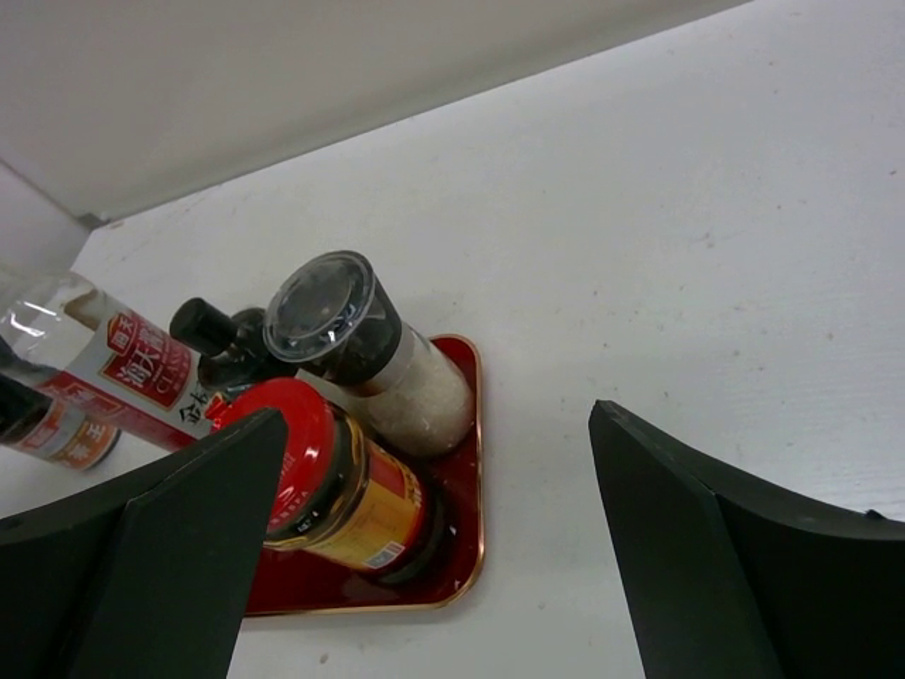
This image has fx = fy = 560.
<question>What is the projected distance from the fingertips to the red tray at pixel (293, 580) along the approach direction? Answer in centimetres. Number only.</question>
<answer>2.7</answer>
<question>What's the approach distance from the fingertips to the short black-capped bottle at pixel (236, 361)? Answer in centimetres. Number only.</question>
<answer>10.0</answer>
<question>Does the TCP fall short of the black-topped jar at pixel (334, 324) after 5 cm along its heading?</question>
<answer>yes</answer>
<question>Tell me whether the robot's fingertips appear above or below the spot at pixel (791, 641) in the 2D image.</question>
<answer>above</answer>
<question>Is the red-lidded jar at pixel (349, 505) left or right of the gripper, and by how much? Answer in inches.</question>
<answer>left 1.5</answer>
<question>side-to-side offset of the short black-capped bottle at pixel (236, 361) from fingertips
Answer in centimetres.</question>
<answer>left 10.9</answer>
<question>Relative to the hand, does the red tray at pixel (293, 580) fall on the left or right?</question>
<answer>left</answer>
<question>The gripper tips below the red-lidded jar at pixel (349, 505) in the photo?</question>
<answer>no</answer>
